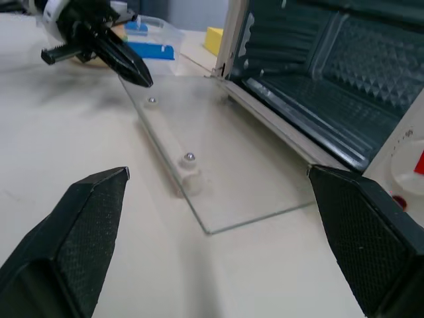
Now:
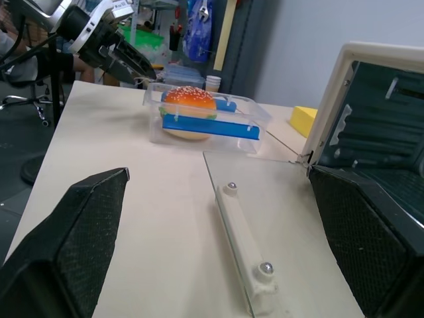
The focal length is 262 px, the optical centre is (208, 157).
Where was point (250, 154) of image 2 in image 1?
[168, 76]
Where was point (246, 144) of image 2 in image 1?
[162, 67]
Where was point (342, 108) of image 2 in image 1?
[246, 18]
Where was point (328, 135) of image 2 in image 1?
[236, 46]
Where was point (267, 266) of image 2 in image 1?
[190, 155]
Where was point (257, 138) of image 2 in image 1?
[172, 57]
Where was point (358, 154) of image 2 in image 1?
[263, 63]
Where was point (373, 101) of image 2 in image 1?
[272, 10]
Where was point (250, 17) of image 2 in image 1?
out of view
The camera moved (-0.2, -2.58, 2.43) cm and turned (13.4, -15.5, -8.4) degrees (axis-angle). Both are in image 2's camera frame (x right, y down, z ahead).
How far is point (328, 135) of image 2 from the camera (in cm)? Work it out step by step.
Match in image 1: (236, 46)
Lens distortion: small
With the camera's turn undone = (236, 46) rotated by (-13.4, 15.5, 8.4) degrees = (319, 118)
Disparity in y = 118 - 135 = -17 px
Pixels from centre = 118 - 157 = -39 px
Depth = (focal length * move down - pixels from centre * move ahead) / disparity = (262 * (-2.58) - (-39) * 2.43) / (-17) = (-675.96 - (-94.77)) / (-17) = -581.19 / (-17) = 34.2 cm
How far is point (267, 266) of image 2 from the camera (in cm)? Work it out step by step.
Match in image 1: (190, 155)
Lens distortion: small
With the camera's turn undone = (190, 155) rotated by (-13.4, 15.5, 8.4) degrees = (258, 221)
Disparity in y = 221 - 266 = -45 px
Pixels from centre = 221 - 157 = 64 px
Depth = (focal length * move down - pixels from centre * move ahead) / disparity = (262 * (-2.58) - 64 * 2.43) / (-45) = (-675.96 - 155.52) / (-45) = -831.48 / (-45) = 18.5 cm
